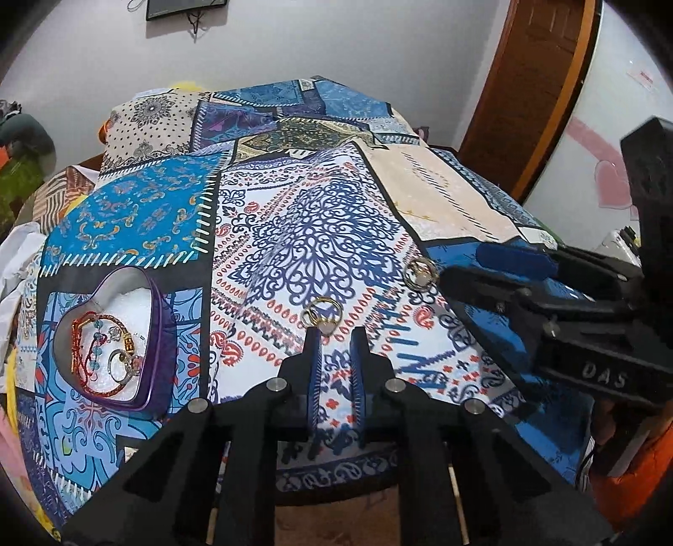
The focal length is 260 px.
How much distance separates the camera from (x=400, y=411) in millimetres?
68

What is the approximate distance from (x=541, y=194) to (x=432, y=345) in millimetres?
1251

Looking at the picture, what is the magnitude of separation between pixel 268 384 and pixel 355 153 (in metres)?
0.252

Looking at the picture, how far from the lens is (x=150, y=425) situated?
103 mm

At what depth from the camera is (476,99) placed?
152.3cm

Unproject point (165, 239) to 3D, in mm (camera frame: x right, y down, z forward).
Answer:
(-156, -29, 197)

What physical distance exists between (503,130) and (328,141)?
1.766 meters

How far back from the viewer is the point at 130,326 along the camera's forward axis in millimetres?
122

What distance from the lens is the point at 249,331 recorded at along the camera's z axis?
12.6 cm

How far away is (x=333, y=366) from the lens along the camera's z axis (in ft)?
0.375

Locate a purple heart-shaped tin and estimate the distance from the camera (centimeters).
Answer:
(125, 336), 11.6 centimeters

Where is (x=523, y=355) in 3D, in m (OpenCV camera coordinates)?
(0.100, 0.046, 0.107)

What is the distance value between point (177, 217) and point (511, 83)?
213.3 cm

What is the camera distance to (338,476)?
0.239 feet

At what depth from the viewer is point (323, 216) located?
0.594 ft

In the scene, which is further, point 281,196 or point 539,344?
point 281,196

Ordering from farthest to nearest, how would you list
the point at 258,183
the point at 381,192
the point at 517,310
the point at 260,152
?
the point at 260,152, the point at 258,183, the point at 381,192, the point at 517,310

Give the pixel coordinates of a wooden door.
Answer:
(530, 84)

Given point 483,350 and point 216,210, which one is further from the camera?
point 216,210
